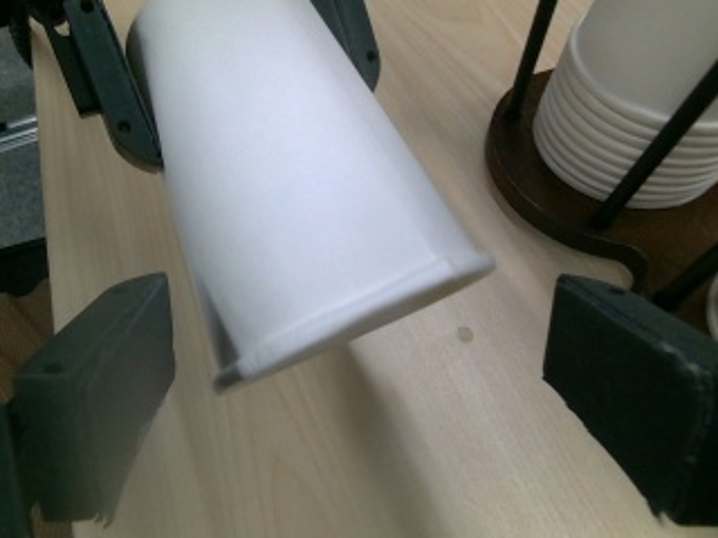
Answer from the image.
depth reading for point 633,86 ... 16.8 cm
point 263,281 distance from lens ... 8.7 cm
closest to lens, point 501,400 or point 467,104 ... Point 501,400
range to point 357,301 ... 8.2 cm
